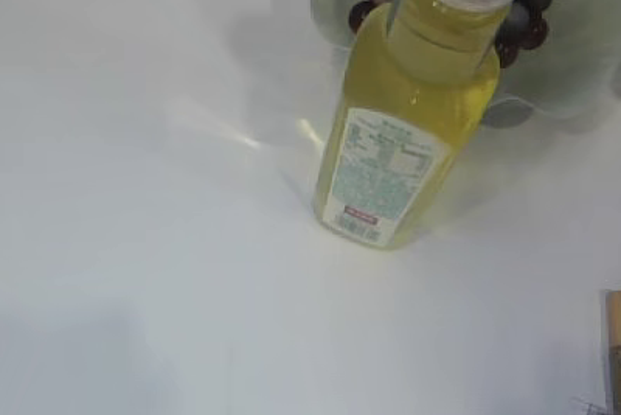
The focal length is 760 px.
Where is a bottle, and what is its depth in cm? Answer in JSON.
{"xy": [423, 75], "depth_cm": 29.2}
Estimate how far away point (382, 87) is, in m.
0.30
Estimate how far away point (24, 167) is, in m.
0.41
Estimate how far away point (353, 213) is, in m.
0.39
